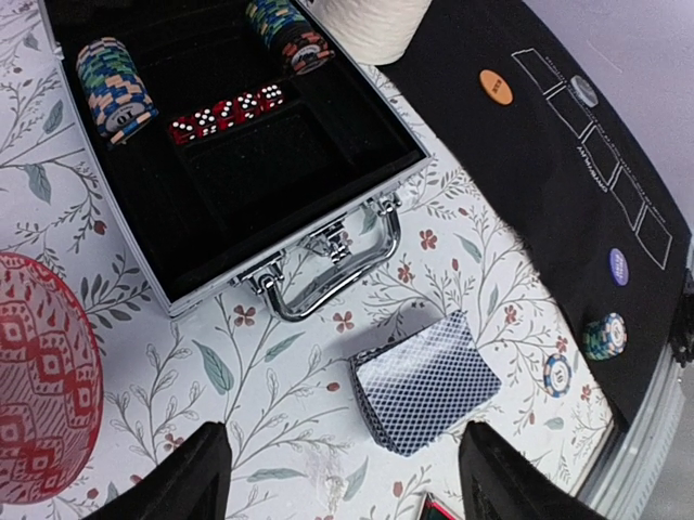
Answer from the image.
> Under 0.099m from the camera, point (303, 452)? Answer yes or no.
no
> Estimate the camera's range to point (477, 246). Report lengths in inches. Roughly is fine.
11
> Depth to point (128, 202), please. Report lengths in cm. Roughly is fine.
18
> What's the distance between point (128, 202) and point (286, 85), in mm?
141
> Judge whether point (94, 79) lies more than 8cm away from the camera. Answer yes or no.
yes
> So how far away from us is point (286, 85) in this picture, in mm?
250
